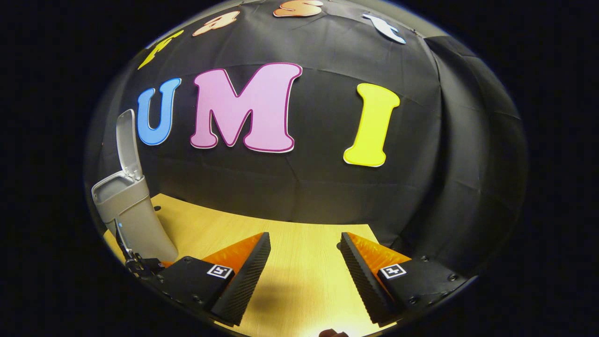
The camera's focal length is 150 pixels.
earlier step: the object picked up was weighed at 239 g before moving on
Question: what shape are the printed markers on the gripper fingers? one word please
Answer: square

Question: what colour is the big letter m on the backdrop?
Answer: the big m is pink.

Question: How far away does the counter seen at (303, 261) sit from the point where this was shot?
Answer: Approx. 0.375m

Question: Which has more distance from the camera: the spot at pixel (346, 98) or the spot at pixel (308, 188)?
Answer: The spot at pixel (308, 188)

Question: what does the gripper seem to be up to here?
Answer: maybe putting something in the bin

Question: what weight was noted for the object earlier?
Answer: 239 g

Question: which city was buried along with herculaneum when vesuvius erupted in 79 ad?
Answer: pompeii was buried in that eruption too.

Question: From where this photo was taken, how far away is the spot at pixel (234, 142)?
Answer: Approx. 0.414m

